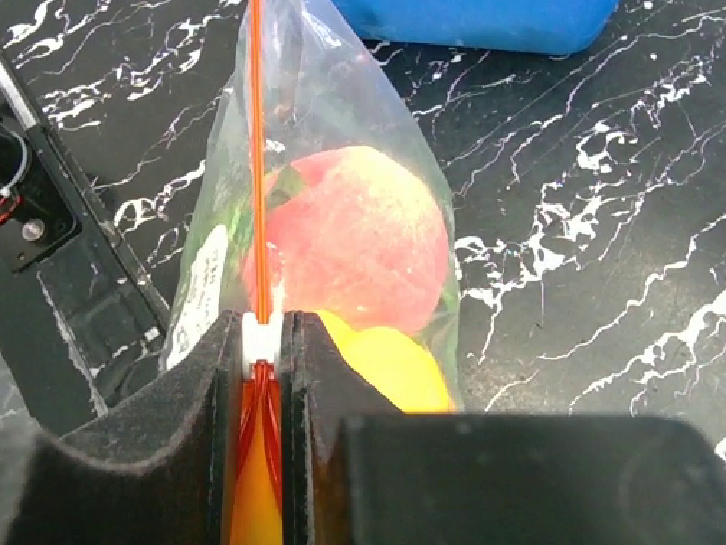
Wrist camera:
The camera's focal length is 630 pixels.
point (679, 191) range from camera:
0.46 metres.
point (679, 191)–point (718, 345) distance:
0.11 metres.
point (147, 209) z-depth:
0.50 metres.
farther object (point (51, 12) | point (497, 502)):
Point (51, 12).
